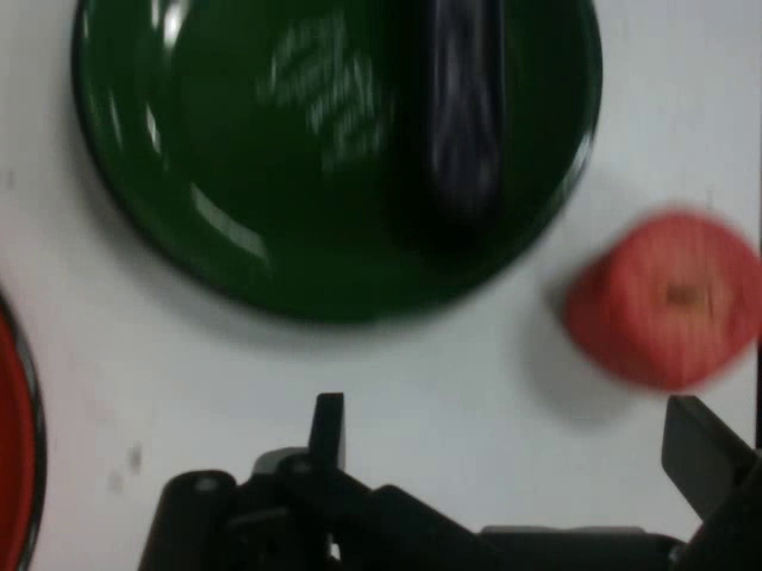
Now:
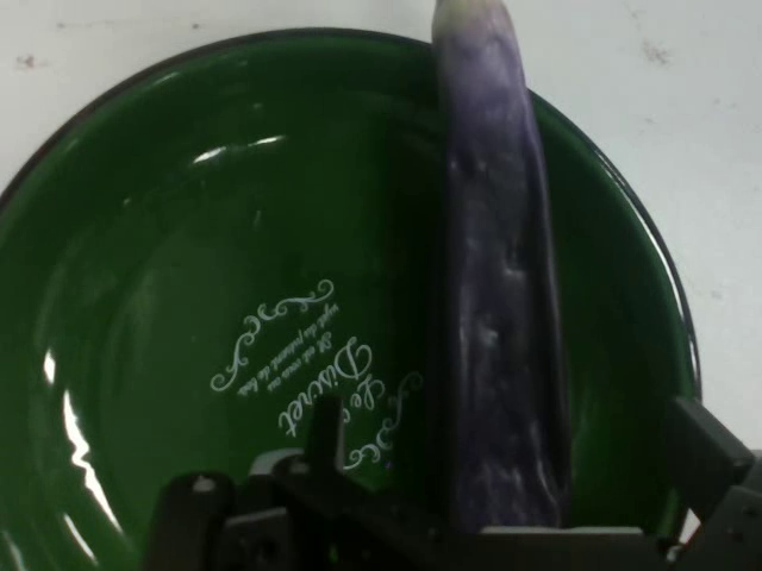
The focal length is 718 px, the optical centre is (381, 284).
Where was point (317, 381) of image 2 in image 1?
[332, 83]
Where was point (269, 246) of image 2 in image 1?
out of view
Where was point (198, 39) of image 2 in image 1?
out of view
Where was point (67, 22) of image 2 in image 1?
out of view
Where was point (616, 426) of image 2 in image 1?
[545, 115]
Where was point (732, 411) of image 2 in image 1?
[633, 118]
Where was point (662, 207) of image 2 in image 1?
out of view
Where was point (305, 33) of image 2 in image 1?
out of view
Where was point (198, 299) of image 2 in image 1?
[244, 18]
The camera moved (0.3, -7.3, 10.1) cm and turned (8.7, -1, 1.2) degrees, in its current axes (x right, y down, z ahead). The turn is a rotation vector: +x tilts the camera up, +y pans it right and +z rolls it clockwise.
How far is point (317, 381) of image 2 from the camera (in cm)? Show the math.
Match in image 1: (332, 83)
Lens distortion: small
Without the rotation = (332, 83) rotated by (-8.7, 1, -1.2) degrees = (343, 198)
Shift in y = 198 − 381 = -183 px
Pixels from centre = 198 − 284 = -86 px
Depth = (focal length × move down − pixels from centre × move ahead) ÷ shift = (718 × (-7.3) − (-86) × 10.1) ÷ (-183) = (-5241.4 − (-868.6)) ÷ (-183) = -4372.8 ÷ (-183) = 23.9 cm
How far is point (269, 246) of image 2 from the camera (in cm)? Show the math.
Match in image 1: out of view, so can't triangulate
Depth by eye ≈ 24.9 cm
